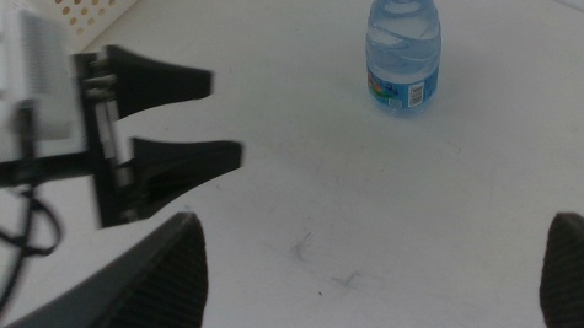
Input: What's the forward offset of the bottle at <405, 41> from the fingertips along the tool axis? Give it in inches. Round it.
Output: 13 in
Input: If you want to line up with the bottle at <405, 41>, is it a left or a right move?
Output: Right
